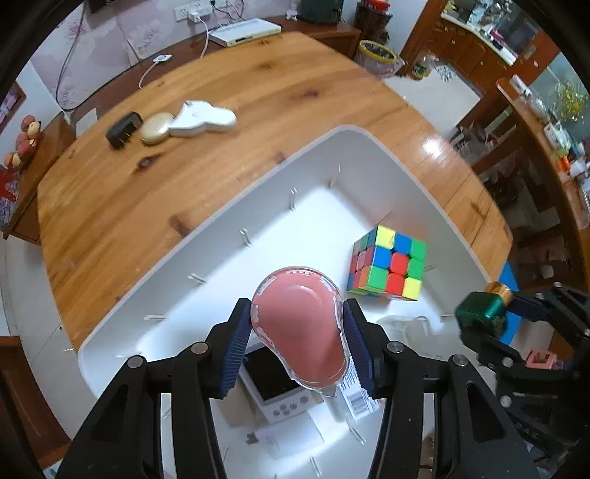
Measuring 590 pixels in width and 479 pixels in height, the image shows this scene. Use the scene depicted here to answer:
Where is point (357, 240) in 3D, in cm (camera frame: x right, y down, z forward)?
(6.4, -0.7, 23.1)

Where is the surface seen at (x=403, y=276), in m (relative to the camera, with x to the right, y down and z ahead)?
(0.089, 0.025, 0.173)

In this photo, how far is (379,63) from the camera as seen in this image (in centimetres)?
96.2

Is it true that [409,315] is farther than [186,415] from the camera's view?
Yes

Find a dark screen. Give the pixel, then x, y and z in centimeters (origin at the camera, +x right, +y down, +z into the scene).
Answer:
[274, 383], at (-1.8, 11.6, 16.6)

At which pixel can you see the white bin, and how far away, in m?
(221, 228), 0.153 m

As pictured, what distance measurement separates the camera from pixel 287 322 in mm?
104

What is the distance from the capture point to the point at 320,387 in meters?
0.103

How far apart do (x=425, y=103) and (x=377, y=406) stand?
1.880 metres

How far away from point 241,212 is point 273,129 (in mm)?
158

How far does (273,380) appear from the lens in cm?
16.7

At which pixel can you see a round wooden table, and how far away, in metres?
[147, 192], 0.218 metres

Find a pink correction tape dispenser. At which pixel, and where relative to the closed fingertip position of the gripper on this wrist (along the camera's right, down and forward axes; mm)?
(301, 324), offset (3, 3, -26)

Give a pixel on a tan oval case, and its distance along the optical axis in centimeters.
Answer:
[157, 128], 22.2 centimeters

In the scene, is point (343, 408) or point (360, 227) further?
point (360, 227)

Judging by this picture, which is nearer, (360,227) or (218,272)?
(218,272)

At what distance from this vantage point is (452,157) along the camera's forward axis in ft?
0.956

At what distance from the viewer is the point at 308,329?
0.105m

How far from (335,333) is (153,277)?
4.59 inches

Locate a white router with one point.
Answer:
(245, 31)

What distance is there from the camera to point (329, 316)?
0.348 feet

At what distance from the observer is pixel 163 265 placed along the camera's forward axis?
0.127 m
